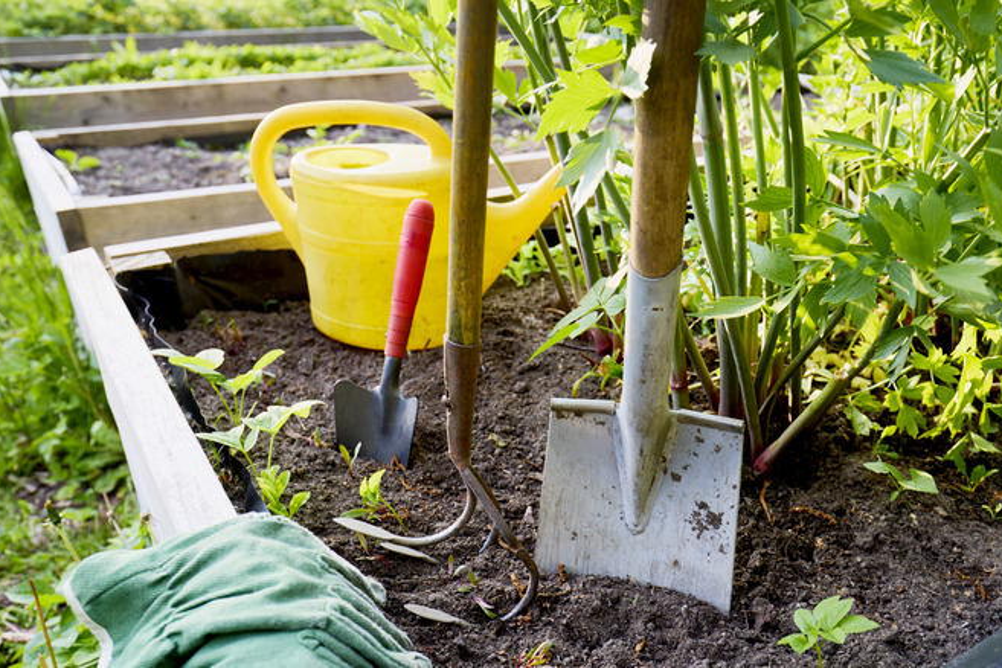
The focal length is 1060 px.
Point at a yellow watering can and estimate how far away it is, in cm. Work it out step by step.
Position in the image: (372, 217)
Edges: (250, 147), (494, 278)
Apparent span = √((494 − 250)² + (278 − 147)²) = 277 px
Real span ≈ 38.2 cm
Distance from the camera = focal length × real span / apparent span = 1060 × 38.2 / 277 = 146.2 cm
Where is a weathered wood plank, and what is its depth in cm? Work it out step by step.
Position in the image: (200, 96)
Edges: (5, 109), (423, 69)
Apparent span = √((423 − 5)² + (109 − 69)²) = 420 px
Real span ≈ 109.4 cm
Distance from the camera = focal length × real span / apparent span = 1060 × 109.4 / 420 = 276.1 cm
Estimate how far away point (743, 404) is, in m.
1.22
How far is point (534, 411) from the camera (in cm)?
136.3
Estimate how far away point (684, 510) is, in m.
1.12
